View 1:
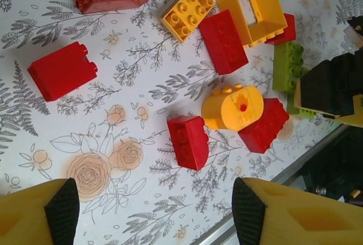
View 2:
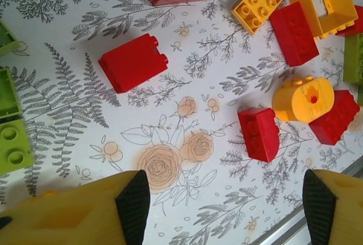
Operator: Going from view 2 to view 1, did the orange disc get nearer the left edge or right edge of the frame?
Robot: Left edge
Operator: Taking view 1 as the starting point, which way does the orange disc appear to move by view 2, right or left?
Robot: Right
